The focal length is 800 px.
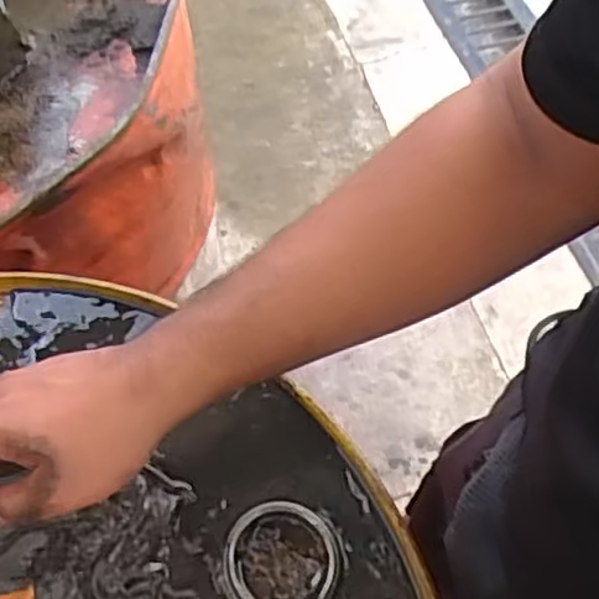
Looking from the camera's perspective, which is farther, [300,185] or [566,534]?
[300,185]

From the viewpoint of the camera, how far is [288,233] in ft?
1.37

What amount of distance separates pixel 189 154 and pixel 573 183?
0.45m

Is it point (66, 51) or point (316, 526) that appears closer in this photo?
point (316, 526)

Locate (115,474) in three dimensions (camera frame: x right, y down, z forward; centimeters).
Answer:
(-9.4, 8.8, 41.0)

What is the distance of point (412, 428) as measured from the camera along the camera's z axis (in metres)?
1.45

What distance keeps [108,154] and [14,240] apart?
4.34 inches

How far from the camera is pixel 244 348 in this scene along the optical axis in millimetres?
406

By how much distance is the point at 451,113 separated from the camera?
1.334 feet

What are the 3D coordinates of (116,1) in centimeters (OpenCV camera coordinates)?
(-16.5, -27.0, 69.6)

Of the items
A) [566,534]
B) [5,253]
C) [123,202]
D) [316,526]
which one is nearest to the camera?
[566,534]

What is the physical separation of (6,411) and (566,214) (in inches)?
11.74

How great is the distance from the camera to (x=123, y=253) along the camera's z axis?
0.76m

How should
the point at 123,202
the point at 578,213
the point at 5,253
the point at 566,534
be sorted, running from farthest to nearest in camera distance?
the point at 123,202 > the point at 5,253 > the point at 578,213 > the point at 566,534

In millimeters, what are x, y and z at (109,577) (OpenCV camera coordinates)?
(-111, 160, 472)

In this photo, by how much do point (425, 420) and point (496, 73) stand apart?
1105 millimetres

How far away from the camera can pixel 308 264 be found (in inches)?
15.98

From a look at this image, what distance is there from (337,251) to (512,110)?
107mm

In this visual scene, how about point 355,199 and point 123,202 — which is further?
point 123,202

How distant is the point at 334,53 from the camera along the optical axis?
1879 millimetres

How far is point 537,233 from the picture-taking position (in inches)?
16.39

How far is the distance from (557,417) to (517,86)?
0.16 m

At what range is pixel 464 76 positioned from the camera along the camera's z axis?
1.93 metres
